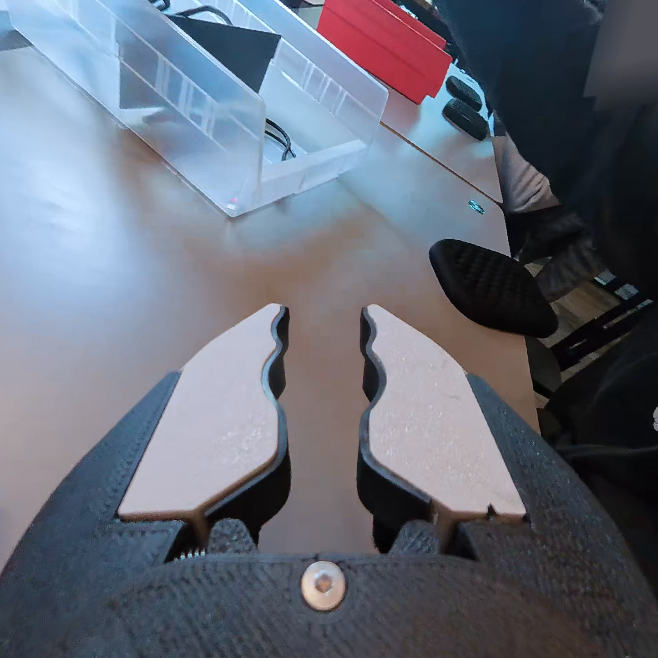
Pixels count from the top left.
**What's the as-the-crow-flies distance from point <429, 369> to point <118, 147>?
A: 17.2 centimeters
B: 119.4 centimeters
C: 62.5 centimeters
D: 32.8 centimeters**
D

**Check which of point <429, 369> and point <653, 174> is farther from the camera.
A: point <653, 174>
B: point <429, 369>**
A

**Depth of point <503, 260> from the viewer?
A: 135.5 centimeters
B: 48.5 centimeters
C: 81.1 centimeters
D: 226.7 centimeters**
B

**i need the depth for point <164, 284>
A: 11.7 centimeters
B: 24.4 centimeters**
B

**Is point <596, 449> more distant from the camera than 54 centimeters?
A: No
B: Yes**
A

